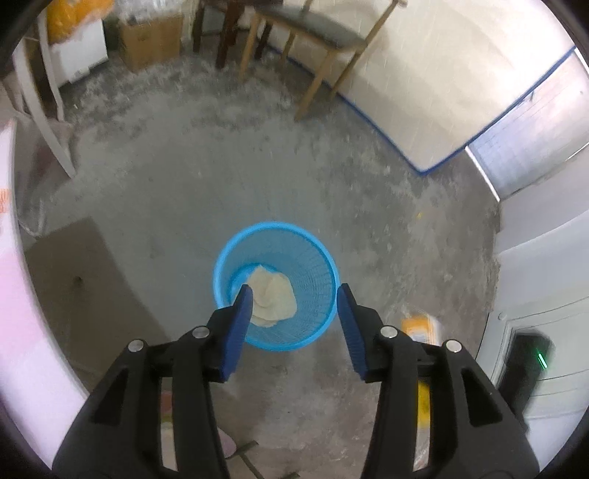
Q1. Is the spot at 328,117 less than 500 millimetres away from where the picture was taken?
A. Yes B. No
A1. B.

Q2. How far away does the spot at 425,177 sit from the point where this was shot?
A. 2255 millimetres B. 1116 millimetres C. 9216 millimetres D. 4559 millimetres
A2. B.

Q3. Is it the spot at 239,413 or the spot at 430,266 that's farther from the camera?
A. the spot at 239,413 B. the spot at 430,266
A3. B.

Q4. If I drew a straight line from the spot at 203,176 to the spot at 227,118, how long would it be?
A. 134 millimetres B. 1411 millimetres C. 644 millimetres D. 294 millimetres
A4. D.

Q5. what depth is the spot at 203,176 at
A. 390 millimetres B. 662 millimetres C. 1903 millimetres D. 1122 millimetres
A5. B.

Q6. For this image, determine the depth of the spot at 143,255.
A. 522 millimetres B. 1139 millimetres
A6. A.

Q7. How far does the spot at 227,118 lie from the point of view of this shot?
A. 210 millimetres B. 774 millimetres C. 403 millimetres
A7. B.

